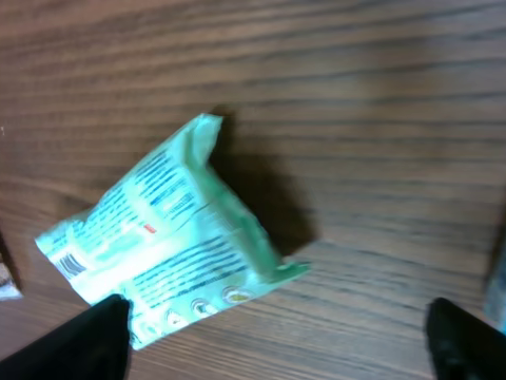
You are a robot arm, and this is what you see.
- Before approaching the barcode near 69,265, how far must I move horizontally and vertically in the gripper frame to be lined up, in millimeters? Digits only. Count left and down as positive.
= (104, 30)
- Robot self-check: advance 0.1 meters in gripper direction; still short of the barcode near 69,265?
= nope
